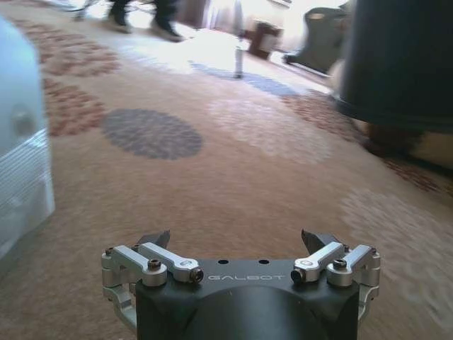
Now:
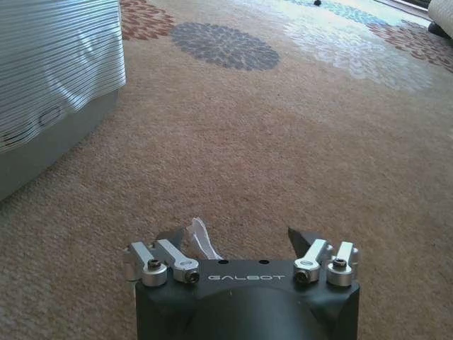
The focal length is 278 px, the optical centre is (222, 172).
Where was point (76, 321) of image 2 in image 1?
out of view
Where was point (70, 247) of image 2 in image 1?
out of view
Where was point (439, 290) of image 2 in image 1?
out of view
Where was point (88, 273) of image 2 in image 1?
out of view
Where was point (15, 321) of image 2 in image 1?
out of view
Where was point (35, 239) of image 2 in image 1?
out of view
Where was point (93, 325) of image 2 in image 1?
out of view
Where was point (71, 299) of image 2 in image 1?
out of view
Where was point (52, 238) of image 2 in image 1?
out of view
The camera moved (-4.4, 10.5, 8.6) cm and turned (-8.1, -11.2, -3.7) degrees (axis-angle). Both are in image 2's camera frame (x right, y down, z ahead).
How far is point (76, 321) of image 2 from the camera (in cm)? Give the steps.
Same point in image 1: out of view, so can't triangulate
Depth by eye ≈ 23.9 cm
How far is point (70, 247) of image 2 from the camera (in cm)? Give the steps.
Same point in image 1: out of view, so can't triangulate
Depth by eye ≈ 28.3 cm
